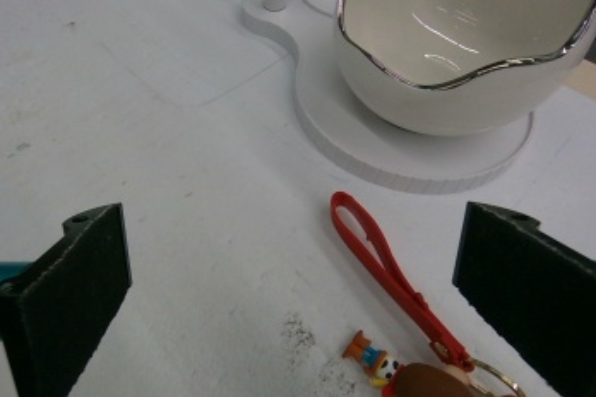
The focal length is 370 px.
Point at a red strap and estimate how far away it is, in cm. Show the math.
Location: (381, 266)
Endpoints: (333, 195), (464, 370)
Size in pixels = √((464 - 333)² + (370 - 195)²) = 219 px
Actual size ≈ 10.7 cm
Distance from the camera = focal length · actual size / size in pixels = 370 · 10.7 / 219 = 18.1 cm
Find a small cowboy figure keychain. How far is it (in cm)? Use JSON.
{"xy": [427, 389], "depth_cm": 15.8}
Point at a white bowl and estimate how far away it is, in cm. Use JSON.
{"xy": [452, 64], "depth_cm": 26.1}
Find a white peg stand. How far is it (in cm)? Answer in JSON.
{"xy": [410, 161], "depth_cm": 23.3}
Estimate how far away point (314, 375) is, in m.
0.179
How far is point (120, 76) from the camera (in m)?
0.296
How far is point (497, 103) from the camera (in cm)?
18.7
